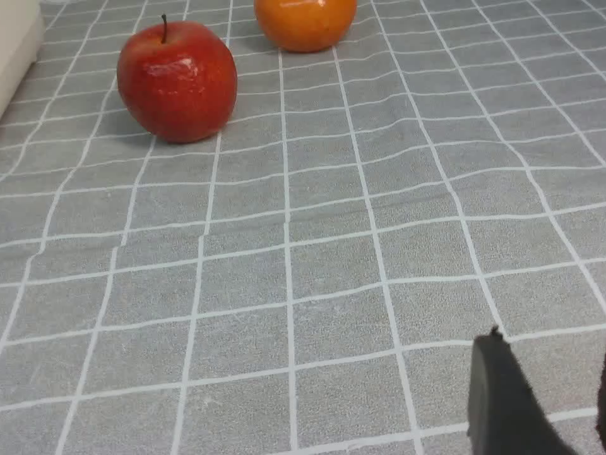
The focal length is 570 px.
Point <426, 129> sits 15.4 inches from the camera.
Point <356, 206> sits 13.1 inches from the camera.
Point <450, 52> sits 18.9 inches from the camera.
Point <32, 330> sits 11.6 inches from the camera.
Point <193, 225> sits 13.5 inches from the camera.
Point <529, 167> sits 13.4 inches from the camera.
